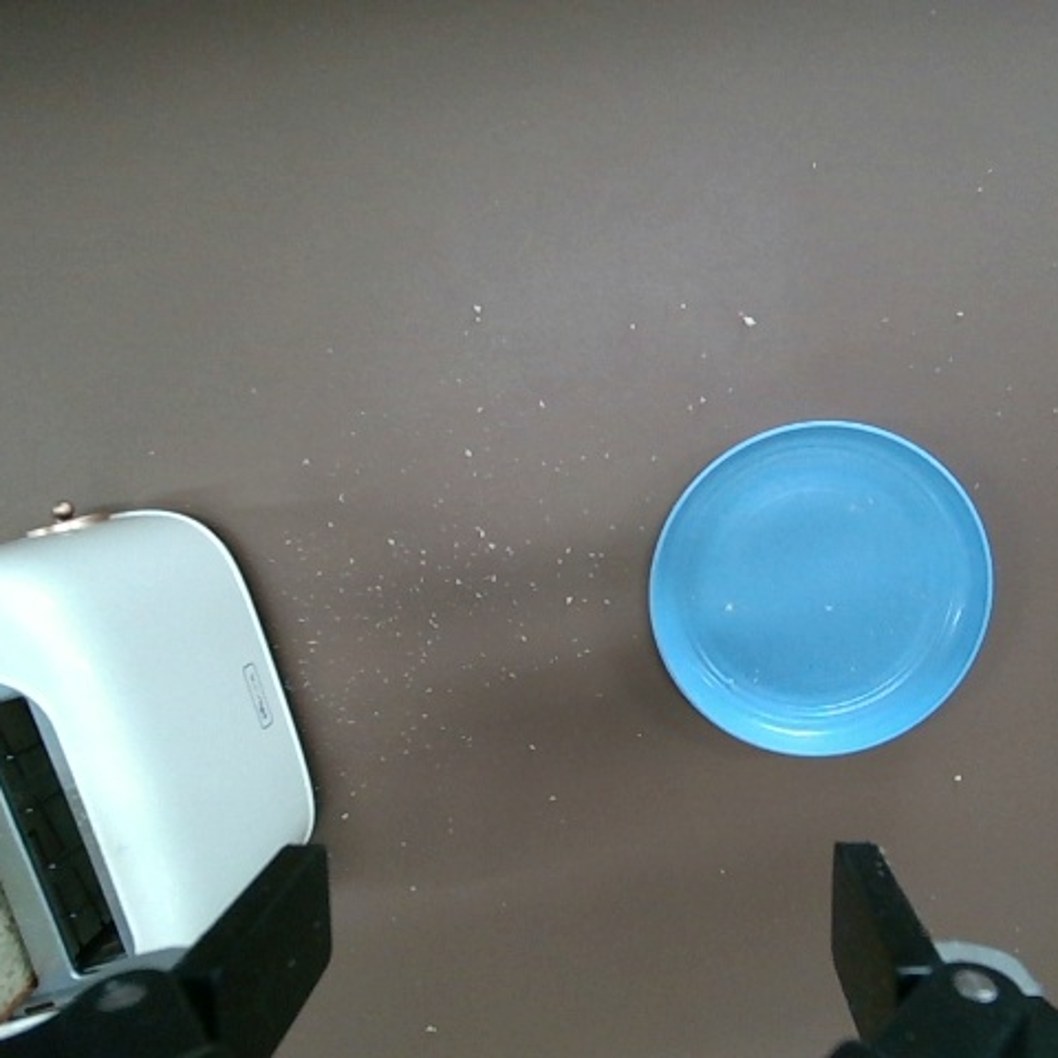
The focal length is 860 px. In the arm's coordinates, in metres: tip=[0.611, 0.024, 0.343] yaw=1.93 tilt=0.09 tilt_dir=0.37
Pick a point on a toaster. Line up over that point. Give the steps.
Toaster: pixel (109, 715)
Spot straight below the gripper: (619, 537)
Gap right in the image ≈ -0.214 m
Gap up in the image ≈ -0.044 m
Image right, in the arm's axes = (cos(yaw), sin(yaw)) = (cos(1.93), sin(1.93)) = (-0.352, 0.936)
Image up, in the arm's axes = (-sin(yaw), cos(yaw)) = (-0.936, -0.352)
Move = gap right * image right + gap up * image up = -0.214 * (-0.352, 0.936) + (-0.044) * (-0.936, -0.352) = (0.117, -0.185) m
Target = tip + move = (0.611, 0.024) + (0.117, -0.185) = (0.728, -0.161) m
Distance to move = sqrt(0.117^2 + (-0.185)^2) = 0.219 m
Lined up to begin with (within 0.02 m)? 0.219 >= 0.02, so no
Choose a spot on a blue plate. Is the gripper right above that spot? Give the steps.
Blue plate: pixel (823, 563)
Spot straight below the gripper: (619, 537)
Gap right in the image ≈ 0.121 m
Gap up in the image ≈ -0.017 m
Image right, in the arm's axes = (cos(yaw), sin(yaw)) = (cos(1.93), sin(1.93)) = (-0.352, 0.936)
Image up, in the arm's axes = (-sin(yaw), cos(yaw)) = (-0.936, -0.352)
Move = gap right * image right + gap up * image up = 0.121 * (-0.352, 0.936) + (-0.017) * (-0.936, -0.352) = (-0.027, 0.119) m
Target = tip + move = (0.611, 0.024) + (-0.027, 0.119) = (0.584, 0.143) m
Distance to move = sqrt((-0.027)^2 + 0.119^2) = 0.122 m
Lined up (within 0.02 m)? 0.122 >= 0.02, so no
